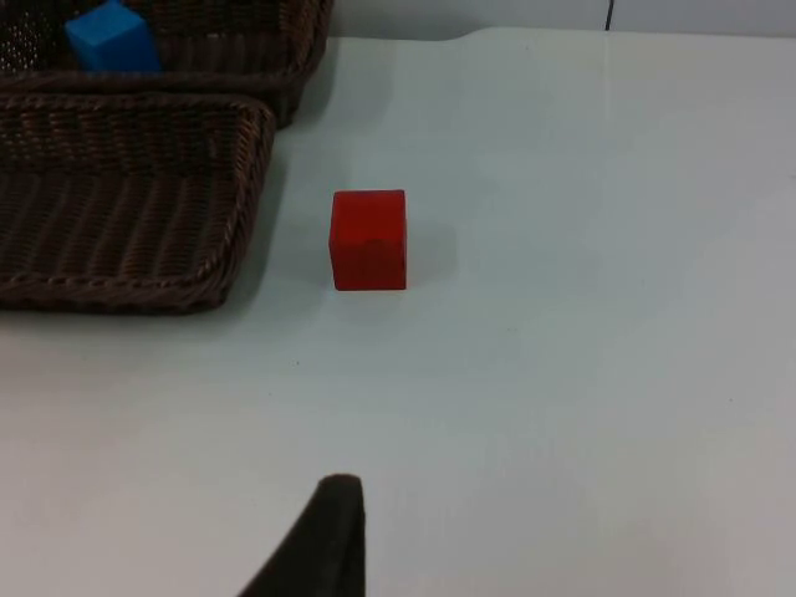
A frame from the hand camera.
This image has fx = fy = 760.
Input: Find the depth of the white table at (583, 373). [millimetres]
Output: Around 468 millimetres.
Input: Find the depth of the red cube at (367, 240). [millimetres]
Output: Around 482 millimetres.
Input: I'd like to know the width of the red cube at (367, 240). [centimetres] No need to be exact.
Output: 5 centimetres wide.
